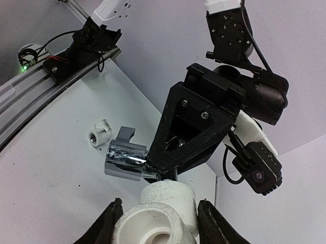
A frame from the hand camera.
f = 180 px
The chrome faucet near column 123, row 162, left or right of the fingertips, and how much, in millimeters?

It comes to 29 mm left.

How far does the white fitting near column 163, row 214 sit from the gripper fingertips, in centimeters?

Close to 2.1 cm.

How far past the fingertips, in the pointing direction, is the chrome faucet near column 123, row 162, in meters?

Roughly 0.038 m.

